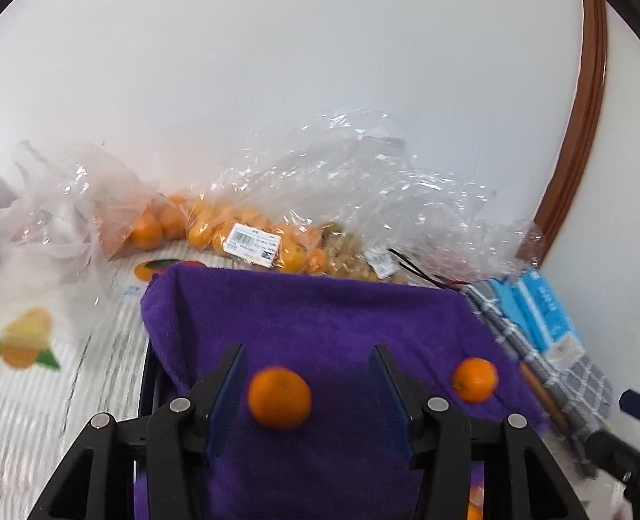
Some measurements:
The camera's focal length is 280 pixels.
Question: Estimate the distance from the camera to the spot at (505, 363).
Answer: 0.239 metres.

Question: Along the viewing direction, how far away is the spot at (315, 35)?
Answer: 0.289 metres or so.

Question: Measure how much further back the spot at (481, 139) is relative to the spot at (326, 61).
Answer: by 0.106 metres

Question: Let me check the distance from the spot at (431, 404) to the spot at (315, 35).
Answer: It's about 0.408 metres.

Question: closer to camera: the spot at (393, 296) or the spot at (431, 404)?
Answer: The spot at (431, 404).

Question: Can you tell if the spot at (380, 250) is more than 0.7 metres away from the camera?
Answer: No.

